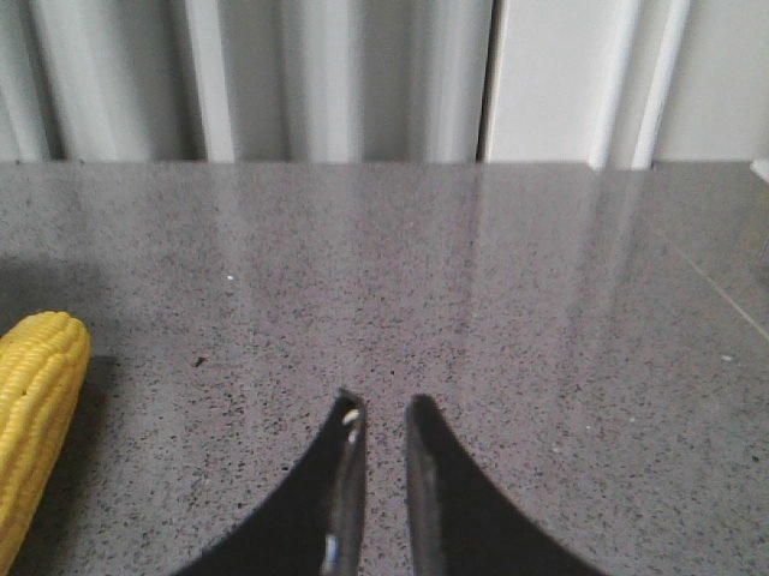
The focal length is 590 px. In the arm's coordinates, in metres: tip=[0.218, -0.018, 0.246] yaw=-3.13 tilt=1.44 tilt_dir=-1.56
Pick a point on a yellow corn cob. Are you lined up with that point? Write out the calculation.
Yellow corn cob: at (46, 348)
Going straight down, the gripper lands: below the image
Error right in the image: about -0.157 m
Error up in the image: about 0.143 m
Image right, in the arm's axes = (cos(yaw), sin(yaw)) = (cos(-3.13), sin(-3.13)) = (-1.000, -0.012)
Image up, in the arm's axes = (-sin(yaw), cos(yaw)) = (0.012, -1.000)
Move = error right * image right + error up * image up = -0.157 * (-1.000, -0.012) + 0.143 * (0.012, -1.000) = (0.159, -0.141) m
Target = tip + move = (0.218, -0.018) + (0.159, -0.141) = (0.377, -0.159) m
Length of the move = sqrt(0.159^2 + (-0.141)^2) = 0.213 m
Lined up (within 0.02 m)? 0.213 >= 0.02, so no
